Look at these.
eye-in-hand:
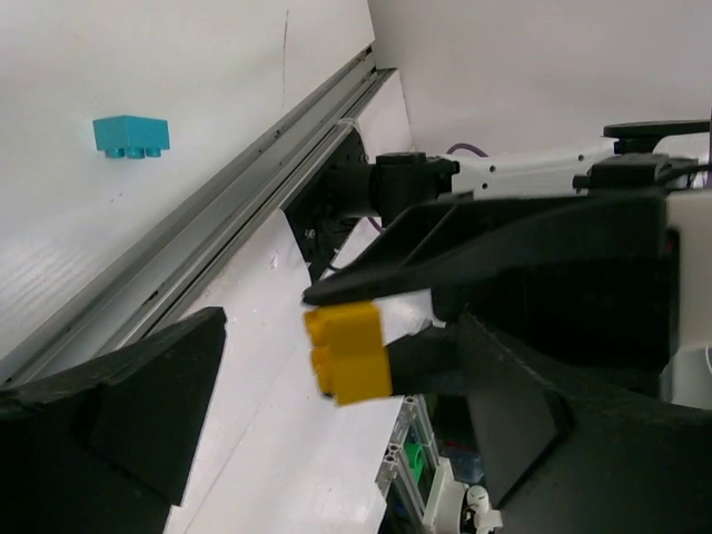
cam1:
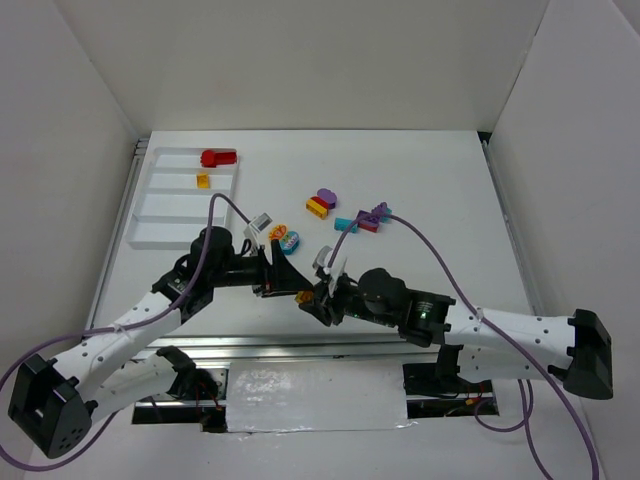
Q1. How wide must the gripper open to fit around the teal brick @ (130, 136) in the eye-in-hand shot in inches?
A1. Around 1.0 in, I'd say.

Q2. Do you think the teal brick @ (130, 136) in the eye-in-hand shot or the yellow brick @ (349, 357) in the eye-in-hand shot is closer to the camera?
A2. The yellow brick is closest.

